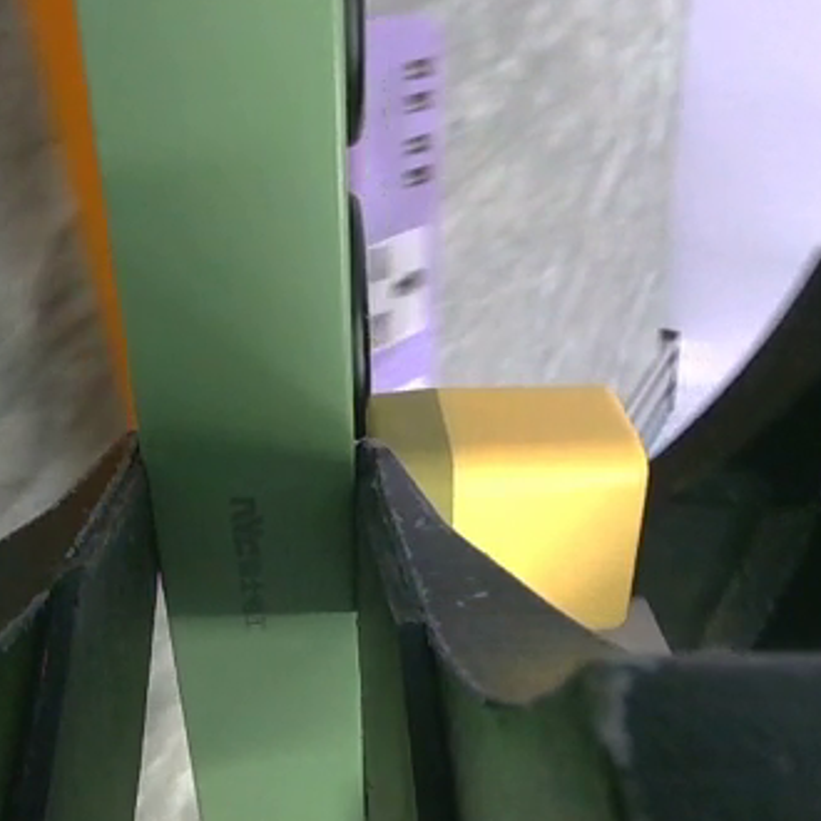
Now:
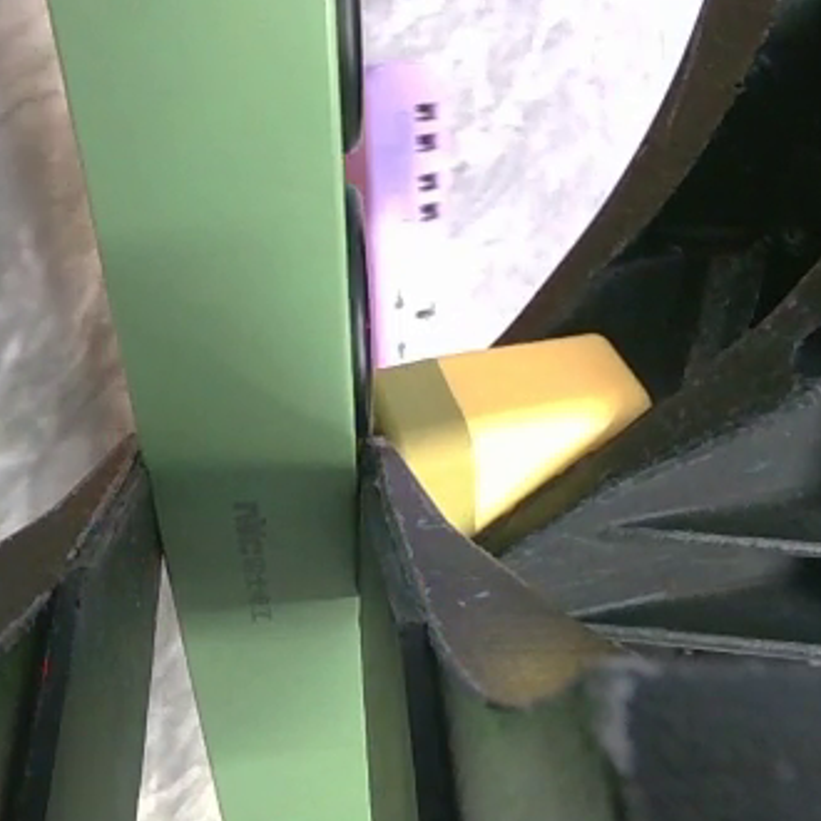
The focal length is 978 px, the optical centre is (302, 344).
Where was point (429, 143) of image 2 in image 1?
[423, 101]
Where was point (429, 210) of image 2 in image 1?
[419, 173]
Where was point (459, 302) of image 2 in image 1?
[448, 266]
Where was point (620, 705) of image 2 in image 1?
on the gripper
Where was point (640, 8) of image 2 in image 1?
out of view
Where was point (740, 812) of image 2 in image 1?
on the gripper
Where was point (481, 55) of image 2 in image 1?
[486, 4]
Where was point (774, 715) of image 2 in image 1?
on the gripper
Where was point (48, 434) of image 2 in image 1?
out of view
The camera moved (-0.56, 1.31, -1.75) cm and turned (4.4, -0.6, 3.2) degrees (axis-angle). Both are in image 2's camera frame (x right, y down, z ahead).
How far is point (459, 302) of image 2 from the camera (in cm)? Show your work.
In image 1: (448, 266)
Lens distortion: small
Corrected for the turn = (448, 266) rotated by (-4.4, 0.6, -3.2) degrees = (455, 333)
Parallax in y = 333 - 302 = 31 px
Pixels from centre = 333 - 344 = -11 px
Depth = (focal length * move down - pixels from centre * move ahead) / parallax = (978 * 1.31 - (-11) * (-1.75)) / 31 = (1281.18 - 19.25) / 31 = 1261.93 / 31 = 40.7 cm
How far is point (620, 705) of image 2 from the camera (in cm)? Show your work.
In image 1: it moves with the camera, so can't triangulate
Estimated depth ≈ 3.2 cm
